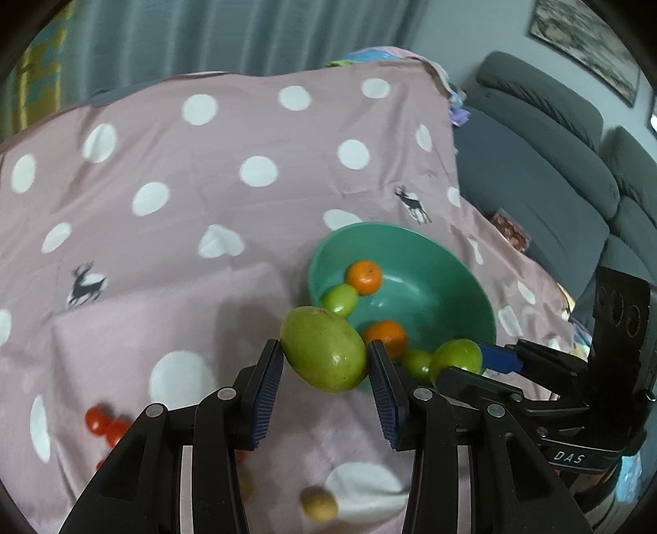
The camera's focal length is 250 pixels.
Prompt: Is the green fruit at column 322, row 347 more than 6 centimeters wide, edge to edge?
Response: No

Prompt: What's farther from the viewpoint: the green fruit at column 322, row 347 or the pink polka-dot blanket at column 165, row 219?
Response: The pink polka-dot blanket

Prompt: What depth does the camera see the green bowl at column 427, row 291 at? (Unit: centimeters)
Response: 32.1 centimeters

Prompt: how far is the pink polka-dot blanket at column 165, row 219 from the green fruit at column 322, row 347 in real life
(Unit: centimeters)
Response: 34.0 centimeters

